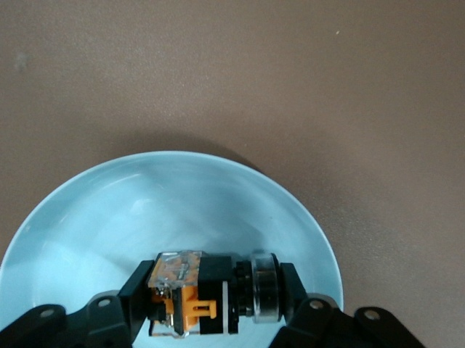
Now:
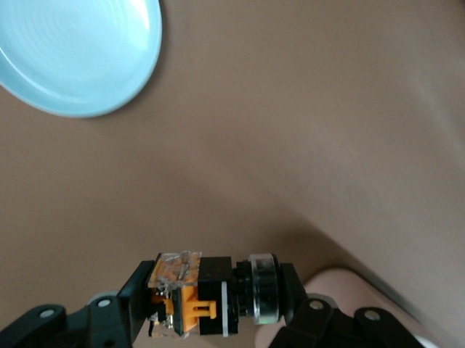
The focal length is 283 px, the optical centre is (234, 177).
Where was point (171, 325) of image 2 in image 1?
moved
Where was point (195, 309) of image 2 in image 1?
moved
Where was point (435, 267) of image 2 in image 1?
out of view
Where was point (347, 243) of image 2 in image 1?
out of view
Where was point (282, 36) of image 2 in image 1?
out of view
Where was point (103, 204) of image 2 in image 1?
out of view
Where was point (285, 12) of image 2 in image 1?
out of view
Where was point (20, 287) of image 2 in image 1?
out of view
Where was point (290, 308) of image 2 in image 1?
on the gripper
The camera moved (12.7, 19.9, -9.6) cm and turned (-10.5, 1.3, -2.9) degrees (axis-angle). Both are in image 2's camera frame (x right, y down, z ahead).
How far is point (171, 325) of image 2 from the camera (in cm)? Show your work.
Match in image 1: it moved, so can't triangulate
Depth ≈ 13.5 cm
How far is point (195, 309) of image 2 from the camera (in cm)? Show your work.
Match in image 1: it moved, so can't triangulate
Depth ≈ 13.5 cm
